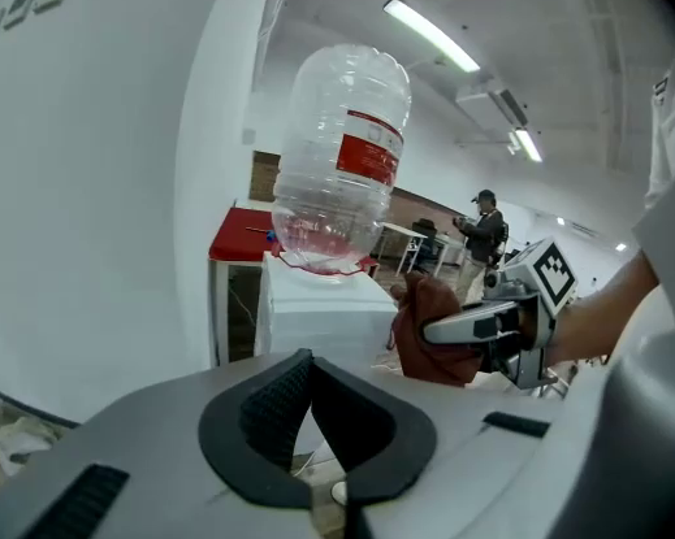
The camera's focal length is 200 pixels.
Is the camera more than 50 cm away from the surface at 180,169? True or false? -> False
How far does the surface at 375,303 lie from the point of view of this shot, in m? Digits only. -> 0.394
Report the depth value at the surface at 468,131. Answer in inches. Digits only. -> 118.2
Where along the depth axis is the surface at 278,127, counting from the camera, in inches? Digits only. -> 79.7
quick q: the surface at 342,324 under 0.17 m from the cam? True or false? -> False
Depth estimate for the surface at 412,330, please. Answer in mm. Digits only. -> 201
